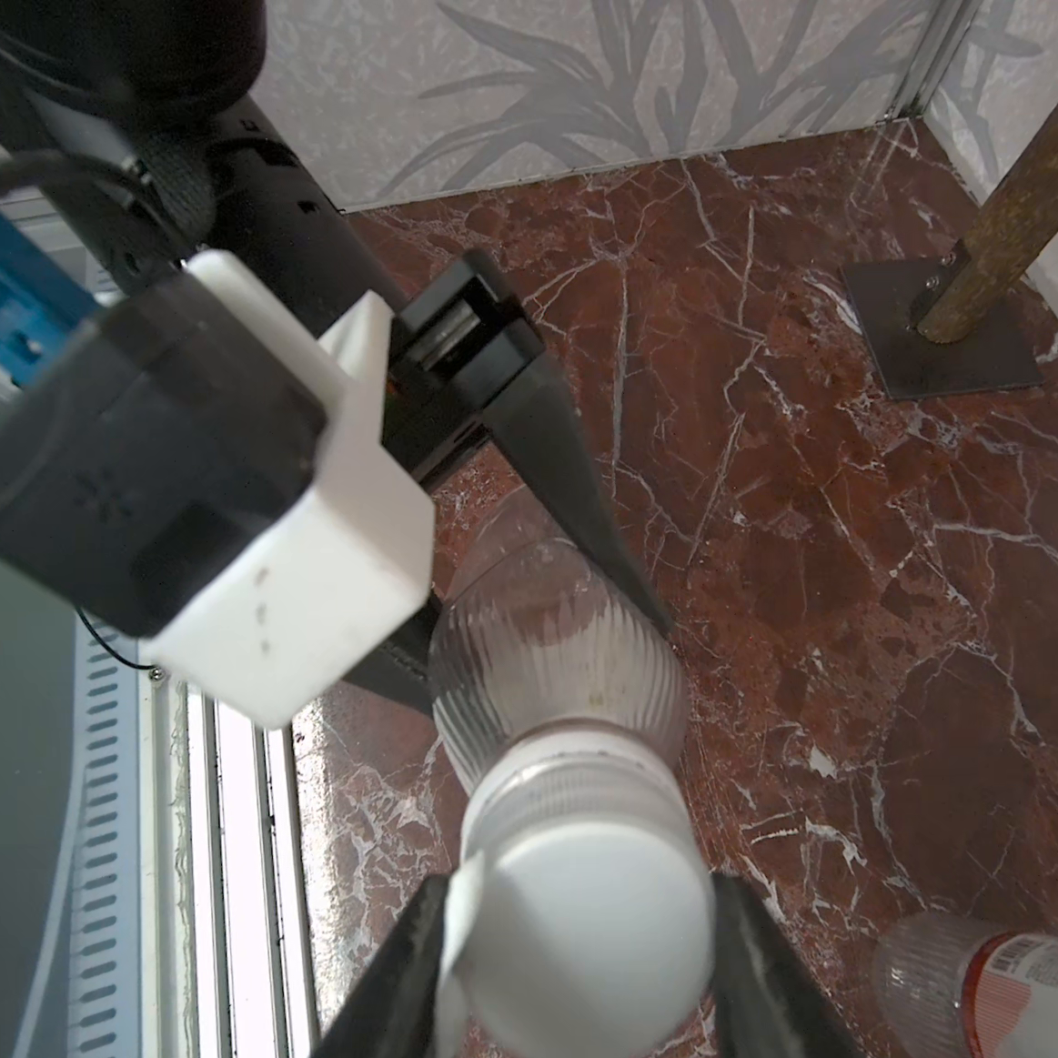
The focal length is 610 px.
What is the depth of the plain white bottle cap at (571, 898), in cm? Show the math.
Physical size ≈ 3.0 cm
Edge pixels: (483, 895), (712, 904)
Size in the image = √((712 - 483)² + (904 - 895)²) = 229 px
Depth = focal length × physical size / size in the image = 610 × 3.0 / 229 = 8.0 cm
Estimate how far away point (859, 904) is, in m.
0.38
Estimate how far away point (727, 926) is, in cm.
7.8
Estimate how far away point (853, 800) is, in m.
0.40
